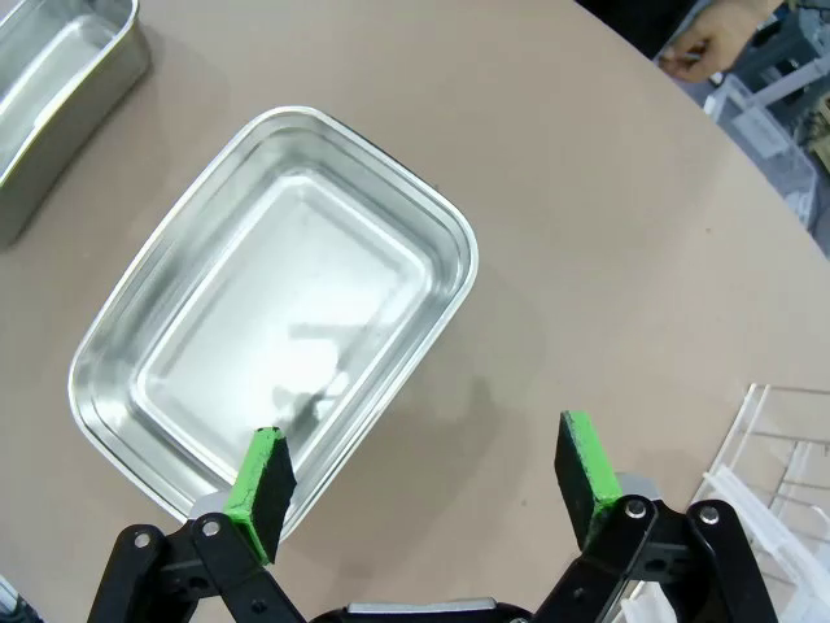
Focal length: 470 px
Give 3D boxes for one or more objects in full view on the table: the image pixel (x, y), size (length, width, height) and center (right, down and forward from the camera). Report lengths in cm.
rectangular metal container: [306, 273]; [19.7, 13.5, 5.2]; [-7.6, 1.0, 21.7] cm

